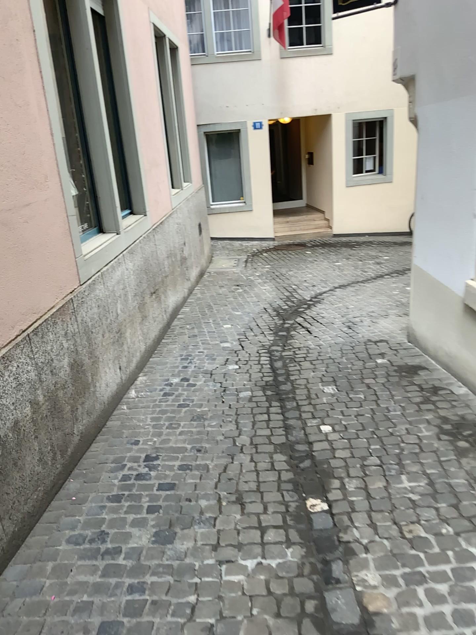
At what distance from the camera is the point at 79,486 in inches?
113

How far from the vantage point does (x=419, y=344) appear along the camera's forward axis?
460cm

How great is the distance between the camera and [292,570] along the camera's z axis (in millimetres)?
2160

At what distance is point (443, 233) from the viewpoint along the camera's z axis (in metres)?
3.90

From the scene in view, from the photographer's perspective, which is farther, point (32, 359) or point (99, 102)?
point (99, 102)

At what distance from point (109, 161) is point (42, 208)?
1.54 meters

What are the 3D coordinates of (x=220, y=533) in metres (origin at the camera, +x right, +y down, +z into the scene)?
(-0.07, 1.02, 2.42)

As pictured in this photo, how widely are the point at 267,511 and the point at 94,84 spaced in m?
3.34

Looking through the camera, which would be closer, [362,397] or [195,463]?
[195,463]

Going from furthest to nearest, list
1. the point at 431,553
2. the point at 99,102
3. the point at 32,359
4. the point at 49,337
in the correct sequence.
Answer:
the point at 99,102
the point at 49,337
the point at 32,359
the point at 431,553

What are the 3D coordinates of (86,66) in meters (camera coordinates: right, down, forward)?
(-1.13, -1.83, 3.96)

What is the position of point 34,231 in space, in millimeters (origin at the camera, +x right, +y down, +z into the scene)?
(-1088, -429, 2838)

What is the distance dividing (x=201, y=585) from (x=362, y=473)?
43.7 inches

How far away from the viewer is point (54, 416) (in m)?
2.87

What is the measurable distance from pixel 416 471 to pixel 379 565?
77cm

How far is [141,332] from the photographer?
479cm

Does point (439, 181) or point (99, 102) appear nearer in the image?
point (439, 181)

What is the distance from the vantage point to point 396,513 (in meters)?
2.46

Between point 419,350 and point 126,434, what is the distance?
8.60ft

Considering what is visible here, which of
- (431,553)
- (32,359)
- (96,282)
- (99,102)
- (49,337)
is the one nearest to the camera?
(431,553)

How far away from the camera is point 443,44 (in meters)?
3.56

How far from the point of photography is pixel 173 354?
4961mm

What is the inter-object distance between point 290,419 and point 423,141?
2.29 metres
